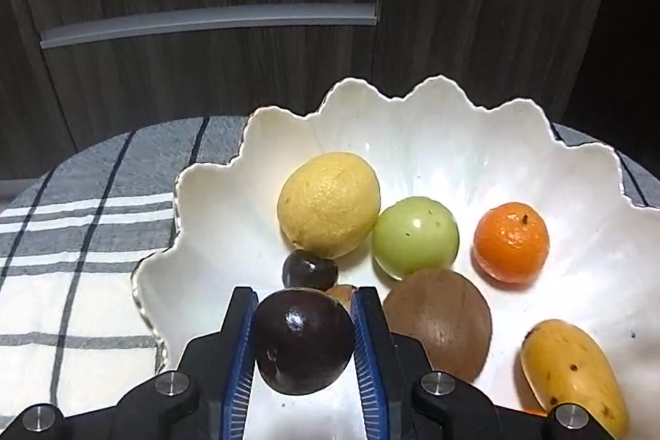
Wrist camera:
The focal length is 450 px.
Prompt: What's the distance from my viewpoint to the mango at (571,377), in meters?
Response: I'd estimate 0.156 meters.

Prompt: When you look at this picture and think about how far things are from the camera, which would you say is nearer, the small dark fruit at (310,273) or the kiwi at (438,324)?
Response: The closer one is the kiwi.

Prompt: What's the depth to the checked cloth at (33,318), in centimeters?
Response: Looks like 23.1 centimeters.

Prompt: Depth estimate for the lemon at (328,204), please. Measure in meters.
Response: The lemon at (328,204) sits about 0.227 meters away.

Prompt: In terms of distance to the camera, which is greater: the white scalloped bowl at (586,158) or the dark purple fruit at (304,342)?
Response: Farther: the white scalloped bowl

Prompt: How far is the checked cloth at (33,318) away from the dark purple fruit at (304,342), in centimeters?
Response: I'd say 21.6 centimeters.

